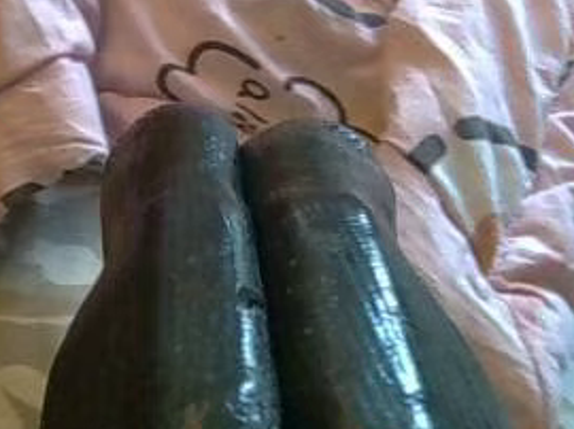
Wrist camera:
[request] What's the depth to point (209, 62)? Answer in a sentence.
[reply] Seen from the camera, point (209, 62) lies at a depth of 42.6 cm.
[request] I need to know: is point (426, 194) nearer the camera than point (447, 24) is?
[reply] Yes.
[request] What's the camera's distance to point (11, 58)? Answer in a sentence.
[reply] In this image, the depth of point (11, 58) is roughly 35.3 cm.
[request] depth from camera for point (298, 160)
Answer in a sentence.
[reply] Point (298, 160) lies at roughly 8.4 cm from the camera.
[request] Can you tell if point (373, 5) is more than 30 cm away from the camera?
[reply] Yes.
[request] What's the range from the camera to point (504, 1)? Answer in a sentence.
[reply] The distance from the camera to point (504, 1) is 43.1 cm.
